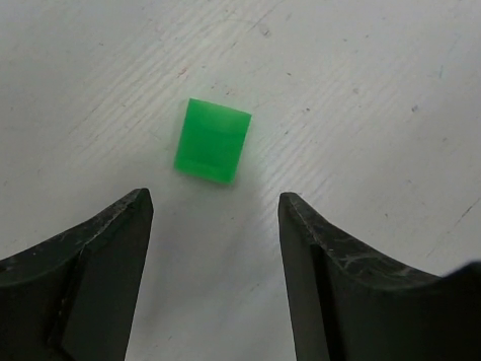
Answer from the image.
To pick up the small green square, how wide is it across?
2.6 cm
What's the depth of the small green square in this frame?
16.4 cm
